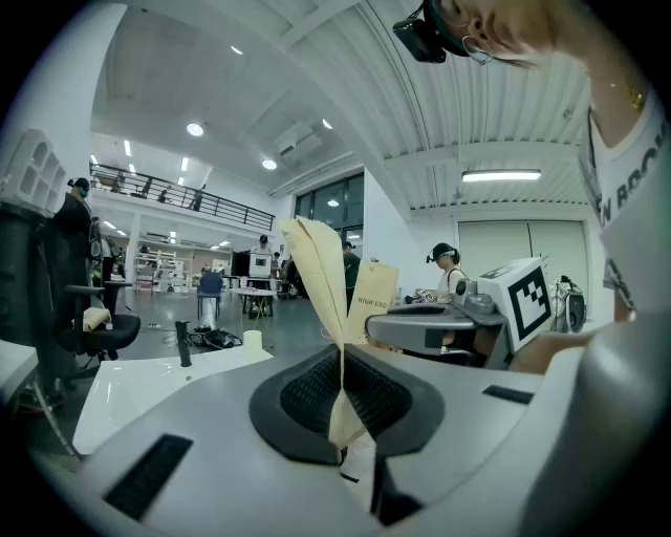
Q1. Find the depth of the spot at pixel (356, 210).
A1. 5.01 m

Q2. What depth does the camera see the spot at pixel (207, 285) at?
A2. 2.43 m

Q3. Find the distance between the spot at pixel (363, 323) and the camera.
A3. 0.17 m

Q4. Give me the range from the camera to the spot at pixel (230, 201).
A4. 5.43 m

